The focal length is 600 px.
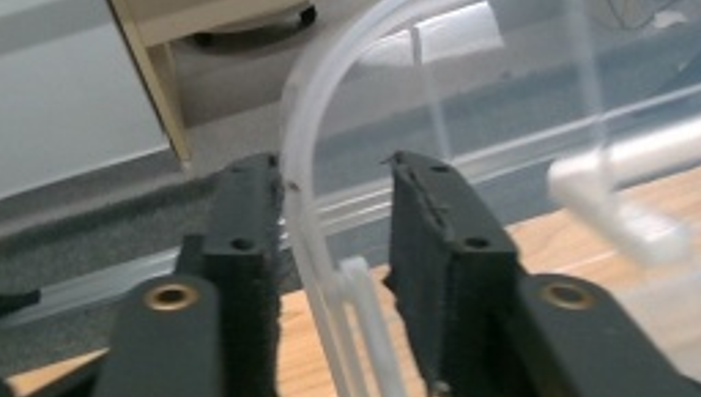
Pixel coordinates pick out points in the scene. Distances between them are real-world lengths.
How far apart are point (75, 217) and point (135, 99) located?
1.073ft

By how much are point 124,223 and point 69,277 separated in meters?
0.17

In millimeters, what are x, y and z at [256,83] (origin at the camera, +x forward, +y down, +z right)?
(1628, -321, -265)

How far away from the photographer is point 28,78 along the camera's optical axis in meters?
1.14

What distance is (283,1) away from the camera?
1.25m

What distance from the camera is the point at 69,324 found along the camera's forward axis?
1120 mm

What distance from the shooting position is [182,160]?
139.5 centimetres

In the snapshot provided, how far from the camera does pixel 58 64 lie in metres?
1.15

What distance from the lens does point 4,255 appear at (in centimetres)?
127.7

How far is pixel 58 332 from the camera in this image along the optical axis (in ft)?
3.63

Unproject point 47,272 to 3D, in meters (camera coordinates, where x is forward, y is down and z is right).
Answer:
(1.228, 0.162, -0.657)

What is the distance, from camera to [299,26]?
1.82m

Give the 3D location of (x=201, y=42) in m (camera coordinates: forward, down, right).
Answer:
(1.835, -0.499, -0.477)

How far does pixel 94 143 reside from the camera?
4.256 ft
